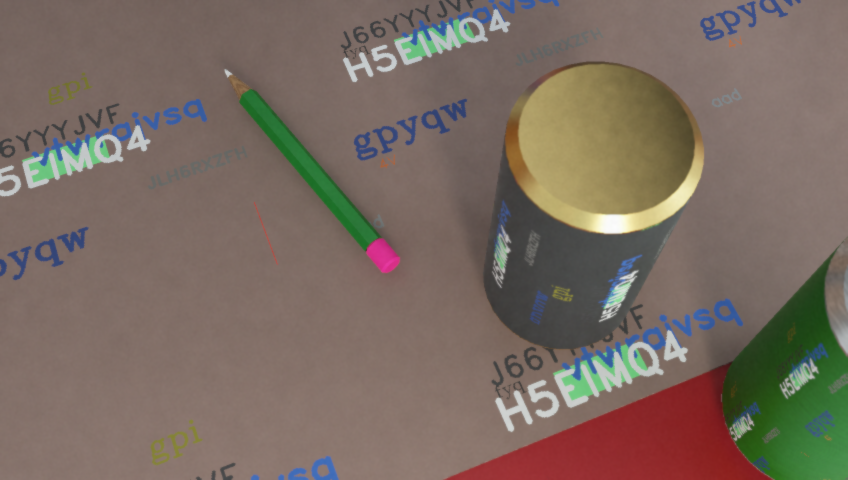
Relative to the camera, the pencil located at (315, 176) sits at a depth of 0.445 m.
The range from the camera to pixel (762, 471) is 0.394 m.
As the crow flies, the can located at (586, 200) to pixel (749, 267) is 0.157 m.
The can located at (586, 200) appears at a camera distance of 0.314 m.
